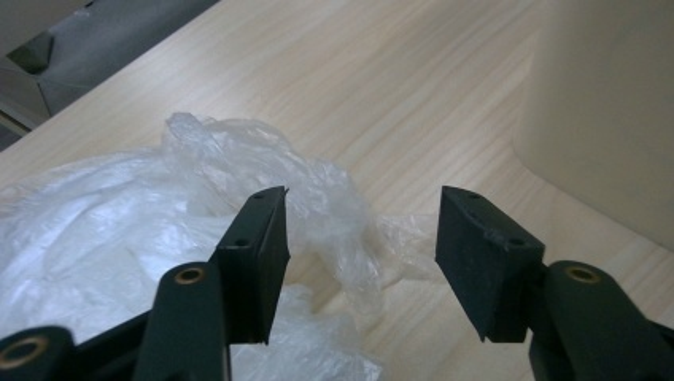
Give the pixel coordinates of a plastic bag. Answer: (102, 215)
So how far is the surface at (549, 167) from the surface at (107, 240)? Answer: About 197 mm.
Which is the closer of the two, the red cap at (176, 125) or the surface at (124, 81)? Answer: I can't find the red cap in this picture.
